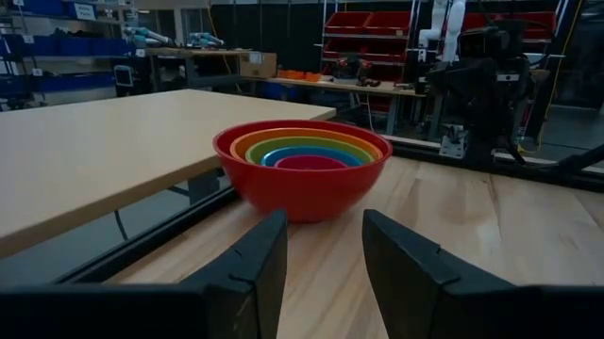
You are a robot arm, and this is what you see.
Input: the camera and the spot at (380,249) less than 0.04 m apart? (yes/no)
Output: no
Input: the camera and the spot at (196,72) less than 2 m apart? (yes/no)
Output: no
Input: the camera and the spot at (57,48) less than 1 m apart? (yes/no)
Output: no
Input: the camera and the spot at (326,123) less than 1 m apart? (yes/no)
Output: yes
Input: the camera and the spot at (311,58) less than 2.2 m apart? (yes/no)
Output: no
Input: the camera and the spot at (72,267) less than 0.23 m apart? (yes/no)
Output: no
